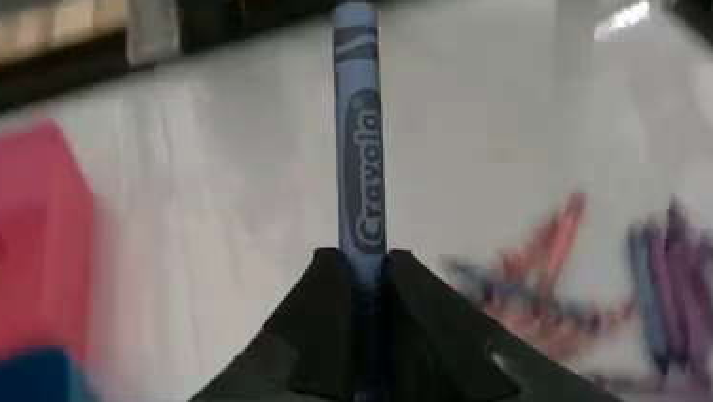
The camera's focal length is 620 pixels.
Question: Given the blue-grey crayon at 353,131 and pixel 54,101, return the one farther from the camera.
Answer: Pixel 54,101.

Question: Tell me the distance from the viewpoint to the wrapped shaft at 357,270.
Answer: 9.7 centimeters.

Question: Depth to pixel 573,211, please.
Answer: 40.5 centimeters.

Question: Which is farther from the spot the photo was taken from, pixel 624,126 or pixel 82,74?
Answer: Pixel 82,74.

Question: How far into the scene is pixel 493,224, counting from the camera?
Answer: 41.0 centimeters.

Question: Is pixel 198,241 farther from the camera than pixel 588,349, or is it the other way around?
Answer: Pixel 198,241.

